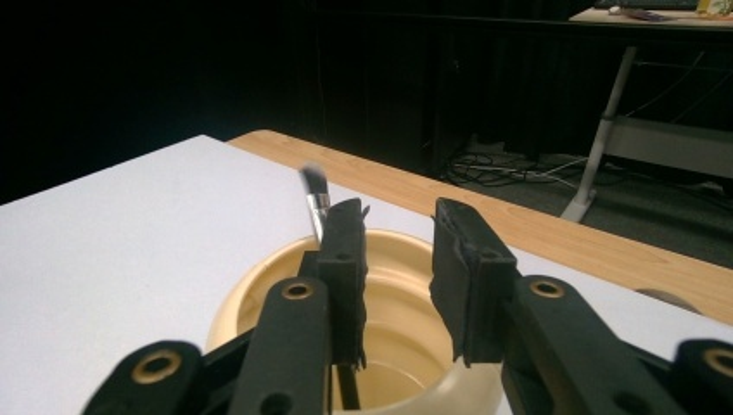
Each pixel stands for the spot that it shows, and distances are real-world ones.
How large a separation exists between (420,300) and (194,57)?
1.076m

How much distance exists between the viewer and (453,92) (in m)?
1.568

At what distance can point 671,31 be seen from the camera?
760 millimetres

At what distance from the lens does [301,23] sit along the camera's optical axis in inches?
49.98

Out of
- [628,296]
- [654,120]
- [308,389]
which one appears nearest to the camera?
[308,389]

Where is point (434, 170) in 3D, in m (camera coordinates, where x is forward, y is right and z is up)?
(1.685, 0.308, 0.165)

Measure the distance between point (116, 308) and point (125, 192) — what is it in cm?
18.1

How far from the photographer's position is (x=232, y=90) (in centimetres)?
115.6

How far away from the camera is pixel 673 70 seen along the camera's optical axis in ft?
4.176

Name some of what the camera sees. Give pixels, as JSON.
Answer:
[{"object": "brush", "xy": [315, 196]}]

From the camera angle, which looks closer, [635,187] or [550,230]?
[550,230]

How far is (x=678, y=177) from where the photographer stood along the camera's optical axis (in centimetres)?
165.9

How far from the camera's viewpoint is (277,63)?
126.0 centimetres

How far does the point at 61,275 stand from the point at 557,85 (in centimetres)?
195.5

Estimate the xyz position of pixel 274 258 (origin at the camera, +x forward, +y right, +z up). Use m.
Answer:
(0.145, -0.035, -0.020)

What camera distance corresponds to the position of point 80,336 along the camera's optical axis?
0.789 ft

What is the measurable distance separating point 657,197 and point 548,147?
0.518 meters

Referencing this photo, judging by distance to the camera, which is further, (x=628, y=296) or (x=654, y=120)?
(x=654, y=120)
